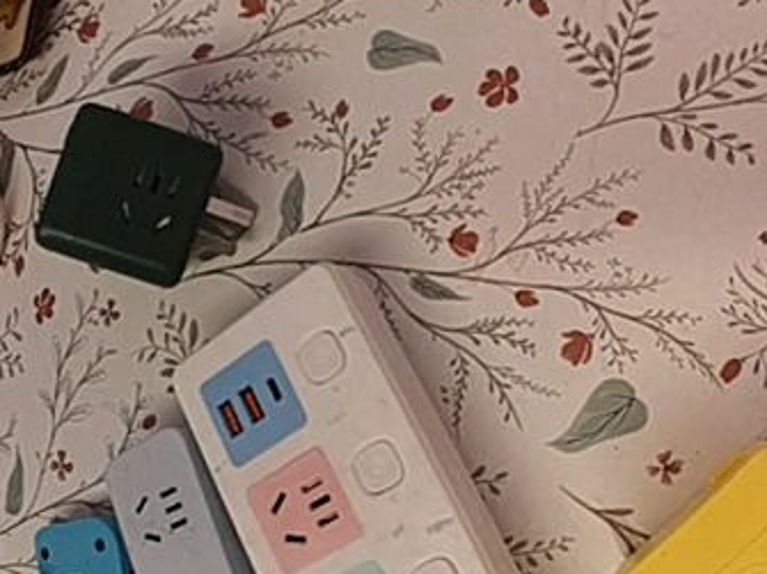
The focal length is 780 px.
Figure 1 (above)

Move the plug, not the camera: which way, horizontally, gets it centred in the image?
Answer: right
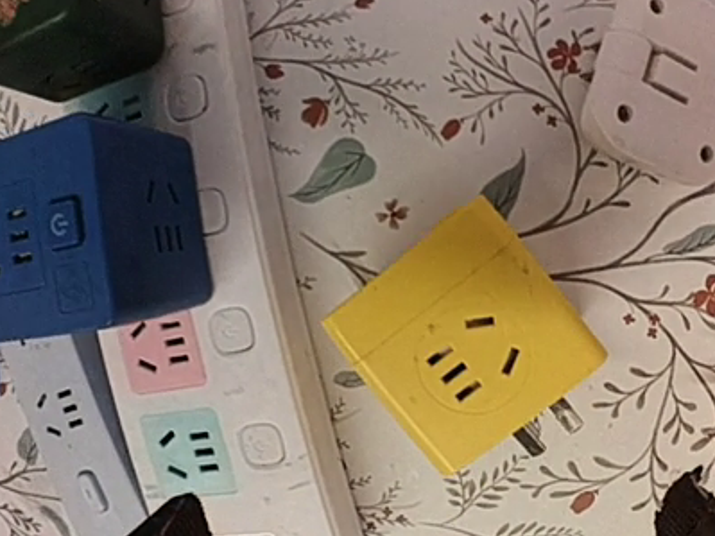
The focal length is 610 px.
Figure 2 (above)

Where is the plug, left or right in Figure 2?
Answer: right
